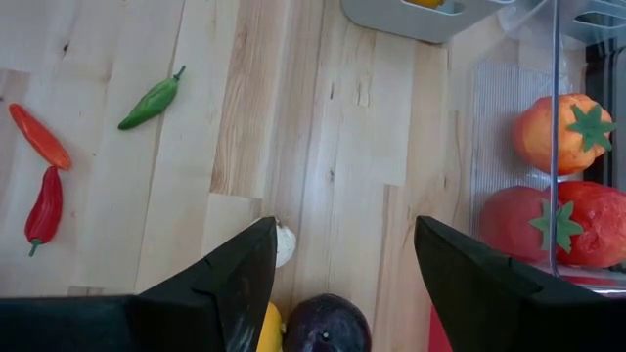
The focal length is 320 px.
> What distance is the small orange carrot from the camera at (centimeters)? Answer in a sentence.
It's roughly 22.5 centimetres from the lens.
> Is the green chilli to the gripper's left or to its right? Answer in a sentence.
The answer is left.
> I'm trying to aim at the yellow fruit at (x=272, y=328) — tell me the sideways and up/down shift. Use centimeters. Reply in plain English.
4.2 centimetres to the left and 12.4 centimetres down to line up with the yellow fruit at (x=272, y=328).
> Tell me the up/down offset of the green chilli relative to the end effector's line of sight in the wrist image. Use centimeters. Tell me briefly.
Target offset 2.2 centimetres up.
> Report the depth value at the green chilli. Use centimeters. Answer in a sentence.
The camera is 24.5 centimetres from the green chilli.
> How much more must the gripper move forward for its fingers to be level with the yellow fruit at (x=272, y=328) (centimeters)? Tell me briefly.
7.8 centimetres.
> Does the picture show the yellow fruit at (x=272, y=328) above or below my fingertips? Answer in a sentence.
The yellow fruit at (x=272, y=328) appears below the fingertips in the picture.
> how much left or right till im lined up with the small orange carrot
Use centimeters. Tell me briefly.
Close to 20.5 centimetres to the left.
